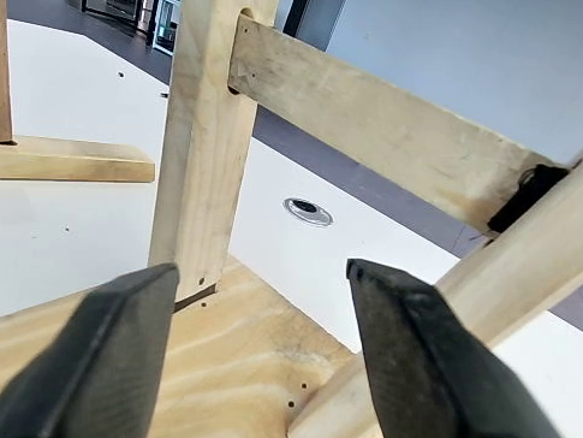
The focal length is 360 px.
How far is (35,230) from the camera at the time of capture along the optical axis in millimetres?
220

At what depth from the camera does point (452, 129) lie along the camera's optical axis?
0.353 feet

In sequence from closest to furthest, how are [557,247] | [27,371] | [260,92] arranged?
[27,371], [557,247], [260,92]

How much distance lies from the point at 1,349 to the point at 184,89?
13.1 centimetres

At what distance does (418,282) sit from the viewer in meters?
0.080

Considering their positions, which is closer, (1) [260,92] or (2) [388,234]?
(1) [260,92]

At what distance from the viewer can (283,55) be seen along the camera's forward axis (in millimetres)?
130

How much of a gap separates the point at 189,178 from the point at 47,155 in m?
0.177

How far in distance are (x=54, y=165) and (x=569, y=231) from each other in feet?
1.006

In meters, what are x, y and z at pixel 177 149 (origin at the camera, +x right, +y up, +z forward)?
(-0.048, 0.029, 0.153)

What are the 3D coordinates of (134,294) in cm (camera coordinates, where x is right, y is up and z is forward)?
(-3.2, -1.5, 7.3)

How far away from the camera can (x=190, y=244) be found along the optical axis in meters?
0.174

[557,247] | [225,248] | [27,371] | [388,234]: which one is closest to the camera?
[27,371]

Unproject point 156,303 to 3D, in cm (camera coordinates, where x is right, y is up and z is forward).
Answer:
(-3.2, -2.0, 8.4)

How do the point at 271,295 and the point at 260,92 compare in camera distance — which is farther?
the point at 271,295

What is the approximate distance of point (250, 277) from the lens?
0.761 ft

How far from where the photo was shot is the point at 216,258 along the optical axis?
0.195 m

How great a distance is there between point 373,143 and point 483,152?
0.105 ft

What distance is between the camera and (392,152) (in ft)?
0.387

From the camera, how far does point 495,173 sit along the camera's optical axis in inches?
4.08

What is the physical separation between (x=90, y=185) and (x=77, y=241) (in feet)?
0.252

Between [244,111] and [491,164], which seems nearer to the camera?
[491,164]
